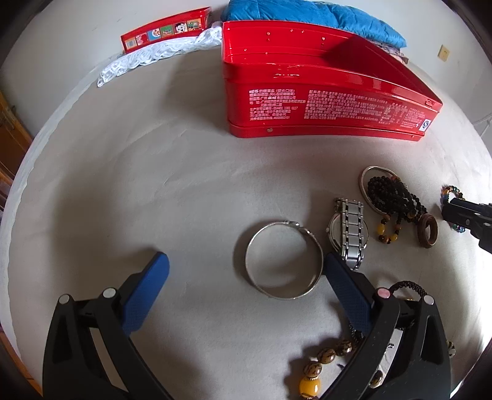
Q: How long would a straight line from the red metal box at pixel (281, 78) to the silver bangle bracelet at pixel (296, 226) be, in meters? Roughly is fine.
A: 0.10 metres
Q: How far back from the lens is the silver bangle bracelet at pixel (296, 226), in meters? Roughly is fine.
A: 0.12 metres
